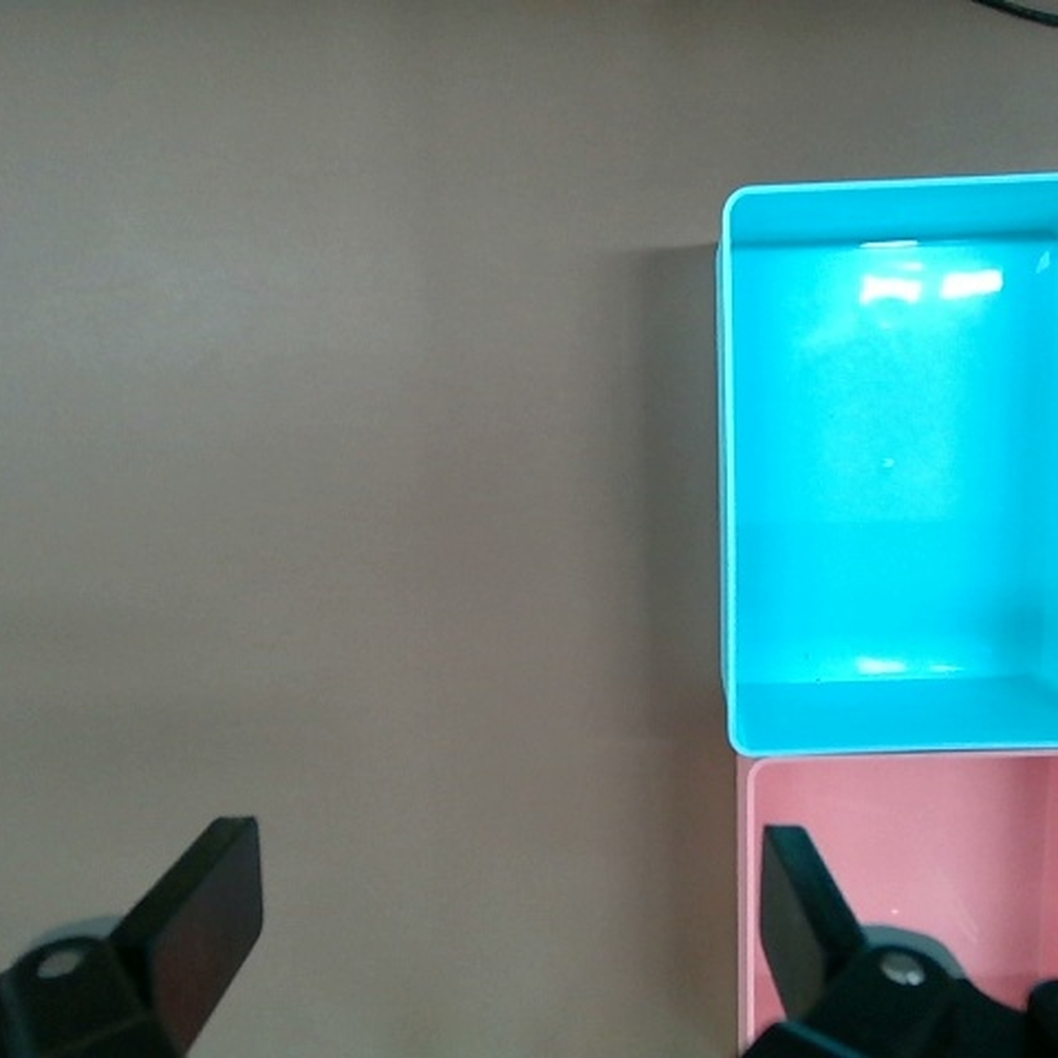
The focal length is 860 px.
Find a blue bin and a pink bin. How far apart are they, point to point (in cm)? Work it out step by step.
Blue bin: pixel (944, 347), depth ≈ 55.3 cm
Pink bin: pixel (1017, 858), depth ≈ 59.9 cm
Difference in the image plane ≈ 35.9 cm
Depth difference = 59.9 - 55.3 = 4.6 cm
Distance = √(difference in the image plane² + depth difference²) = √(35.9² + 4.6²) = 36.2 cm
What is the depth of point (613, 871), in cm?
61.3
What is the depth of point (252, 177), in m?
0.555
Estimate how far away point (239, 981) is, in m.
0.637
